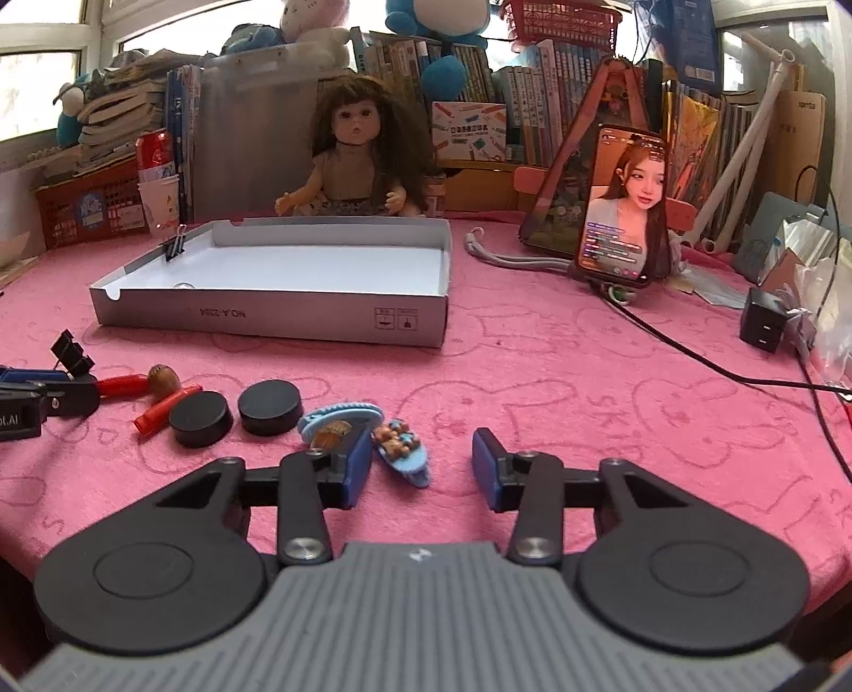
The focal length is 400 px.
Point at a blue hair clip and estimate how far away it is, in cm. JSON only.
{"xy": [353, 412], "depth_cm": 17.5}
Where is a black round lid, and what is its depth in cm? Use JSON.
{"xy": [270, 404], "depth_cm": 18.6}
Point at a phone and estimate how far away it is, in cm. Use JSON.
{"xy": [622, 231], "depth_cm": 33.7}
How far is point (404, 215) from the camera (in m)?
0.516
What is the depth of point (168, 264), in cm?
36.9
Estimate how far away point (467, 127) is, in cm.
56.5
